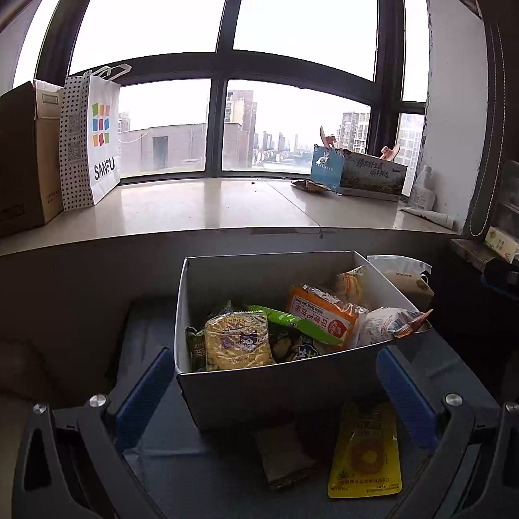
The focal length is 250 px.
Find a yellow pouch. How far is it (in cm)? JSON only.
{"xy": [365, 469], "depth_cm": 20.0}
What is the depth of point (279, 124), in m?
0.86
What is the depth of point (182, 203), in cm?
54.6
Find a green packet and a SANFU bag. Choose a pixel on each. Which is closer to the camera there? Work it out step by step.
Green packet: pixel (307, 327), depth ≈ 27.5 cm
SANFU bag: pixel (90, 146), depth ≈ 46.0 cm
Depths: 27.5 < 46.0
Closer to the camera: green packet
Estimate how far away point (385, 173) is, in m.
0.79
